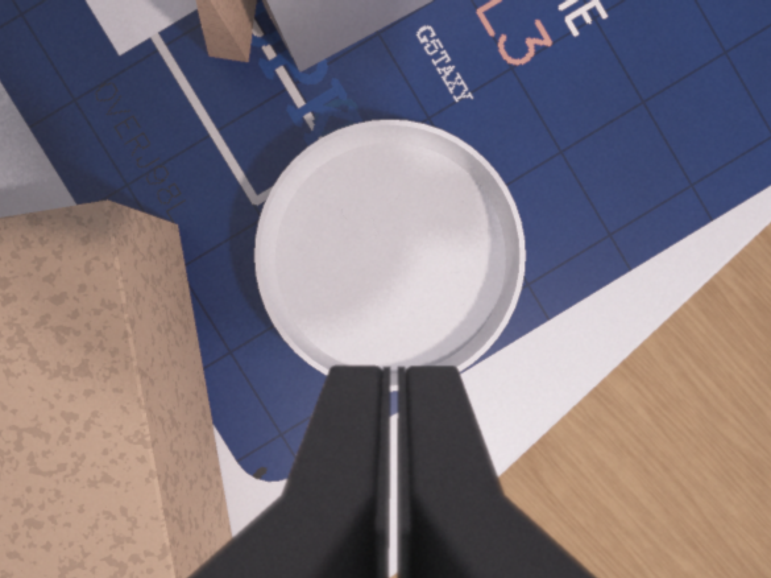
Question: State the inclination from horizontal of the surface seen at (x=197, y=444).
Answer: 90°

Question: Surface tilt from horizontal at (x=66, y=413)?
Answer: 0°

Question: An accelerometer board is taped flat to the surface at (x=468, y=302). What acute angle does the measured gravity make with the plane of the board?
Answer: 90°

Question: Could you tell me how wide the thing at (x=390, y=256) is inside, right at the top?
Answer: 4 inches

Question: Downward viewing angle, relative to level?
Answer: 88°

